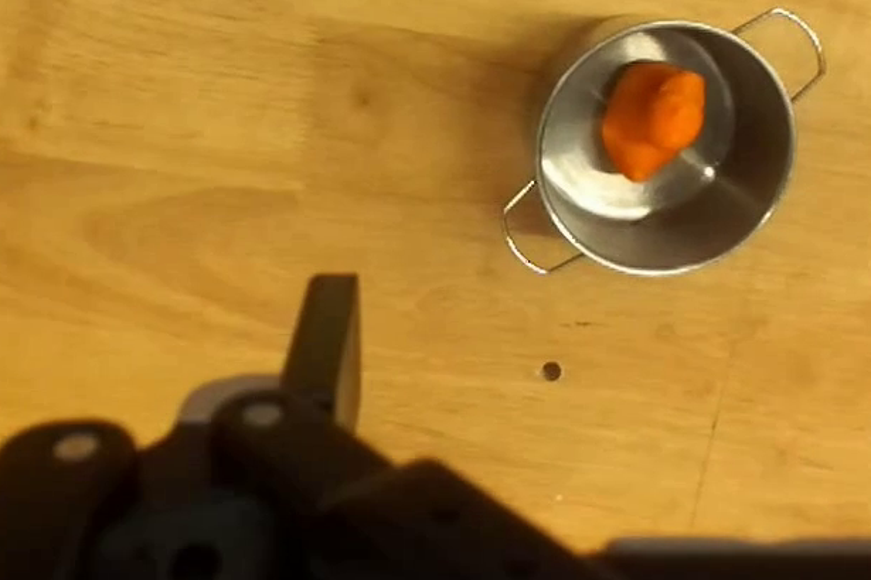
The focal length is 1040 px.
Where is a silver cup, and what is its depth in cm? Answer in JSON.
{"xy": [700, 239], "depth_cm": 42.8}
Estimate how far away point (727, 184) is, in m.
0.434
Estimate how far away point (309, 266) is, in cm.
46.3
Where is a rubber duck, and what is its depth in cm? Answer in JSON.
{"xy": [650, 120], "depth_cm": 39.1}
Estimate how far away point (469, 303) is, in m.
0.467
